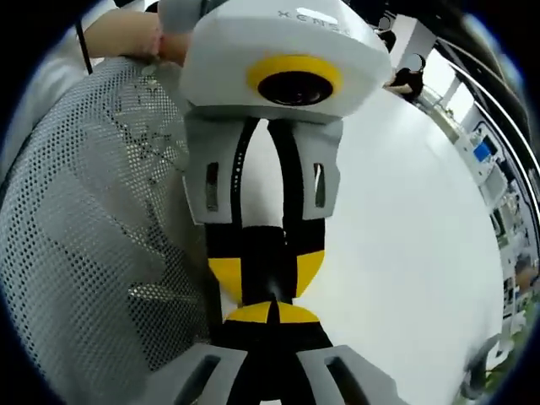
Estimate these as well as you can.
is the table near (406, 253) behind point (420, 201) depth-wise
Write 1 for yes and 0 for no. 0
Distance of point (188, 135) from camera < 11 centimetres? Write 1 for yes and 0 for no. 1
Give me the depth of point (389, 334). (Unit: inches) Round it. Approximately 5 inches.
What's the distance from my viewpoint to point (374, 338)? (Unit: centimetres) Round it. Approximately 13 centimetres.
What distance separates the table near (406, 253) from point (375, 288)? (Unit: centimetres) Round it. Approximately 7 centimetres.
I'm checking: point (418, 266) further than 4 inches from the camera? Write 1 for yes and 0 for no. 1
